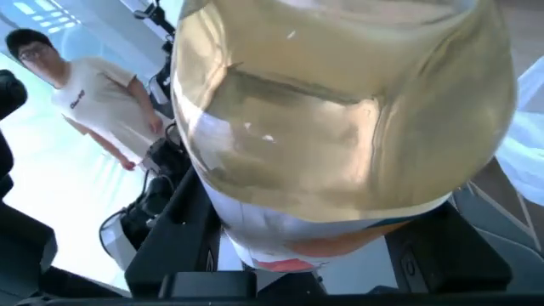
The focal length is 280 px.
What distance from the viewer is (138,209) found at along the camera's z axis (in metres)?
0.581

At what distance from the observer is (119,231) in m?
0.578

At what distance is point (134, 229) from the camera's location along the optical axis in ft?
1.907

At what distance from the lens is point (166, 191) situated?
0.557 meters

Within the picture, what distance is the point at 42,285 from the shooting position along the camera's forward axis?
0.234 meters

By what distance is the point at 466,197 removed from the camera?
96.6cm

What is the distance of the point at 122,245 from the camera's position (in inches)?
22.75
